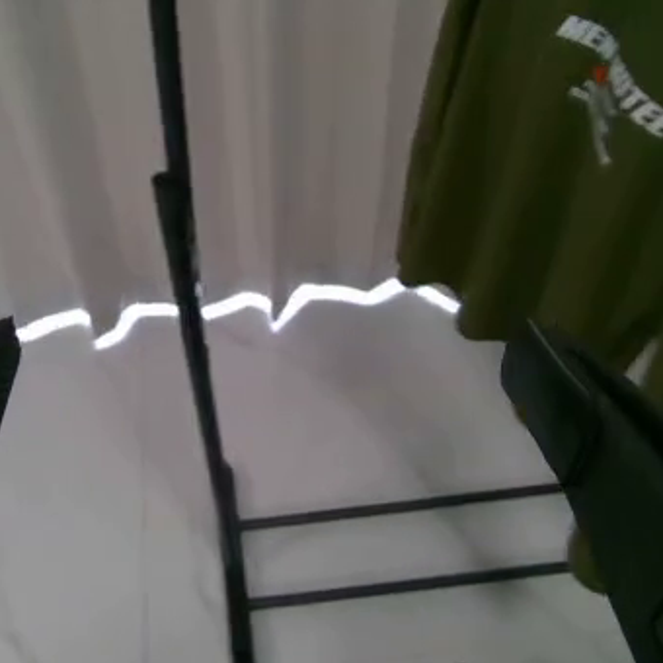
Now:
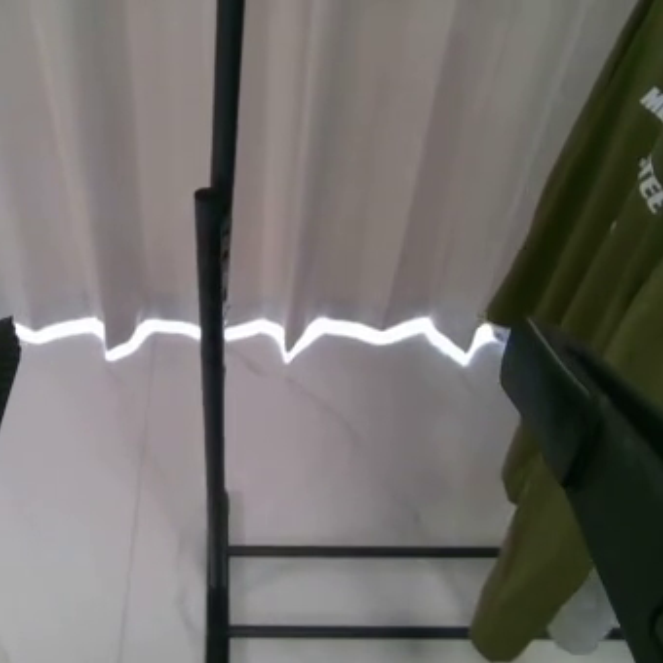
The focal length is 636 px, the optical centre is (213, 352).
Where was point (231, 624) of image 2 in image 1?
[249, 598]
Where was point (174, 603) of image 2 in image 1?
[193, 585]
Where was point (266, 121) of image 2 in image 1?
[223, 92]
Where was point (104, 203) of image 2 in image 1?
[71, 196]
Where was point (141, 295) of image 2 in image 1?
[122, 281]
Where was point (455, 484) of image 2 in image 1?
[457, 432]
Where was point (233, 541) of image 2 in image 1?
[243, 515]
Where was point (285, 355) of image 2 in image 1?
[273, 325]
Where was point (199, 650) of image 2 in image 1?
[222, 628]
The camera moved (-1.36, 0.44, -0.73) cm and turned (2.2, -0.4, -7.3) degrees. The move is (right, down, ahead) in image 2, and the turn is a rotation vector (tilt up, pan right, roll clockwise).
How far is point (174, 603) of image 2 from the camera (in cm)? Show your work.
In image 1: (193, 585)
Lens distortion: small
Without the rotation = (193, 585) rotated by (-2.2, 0.4, 7.3) degrees = (166, 609)
Disparity in x = 166 - 174 = -8 px, too small to triangulate
Depth ≈ 106.2 cm
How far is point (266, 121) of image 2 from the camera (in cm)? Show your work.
In image 1: (223, 92)
Lens distortion: small
Without the rotation = (223, 92) rotated by (-2.2, 0.4, 7.3) degrees = (258, 124)
Disparity in x = 258 - 266 = -8 px, too small to triangulate
Depth ≈ 118.3 cm
